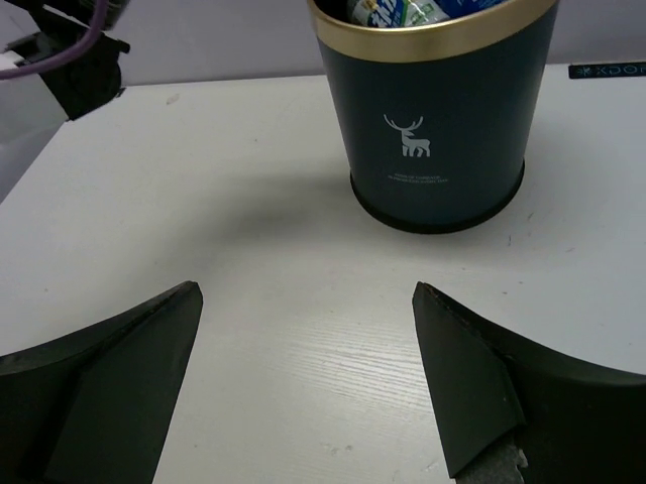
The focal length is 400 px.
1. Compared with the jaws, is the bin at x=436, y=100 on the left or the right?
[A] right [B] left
[A] right
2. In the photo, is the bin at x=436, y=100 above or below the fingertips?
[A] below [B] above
[B] above
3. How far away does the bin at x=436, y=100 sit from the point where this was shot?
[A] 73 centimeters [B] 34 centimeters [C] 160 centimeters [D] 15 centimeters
[B] 34 centimeters
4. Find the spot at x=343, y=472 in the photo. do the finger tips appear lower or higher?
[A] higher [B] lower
[A] higher
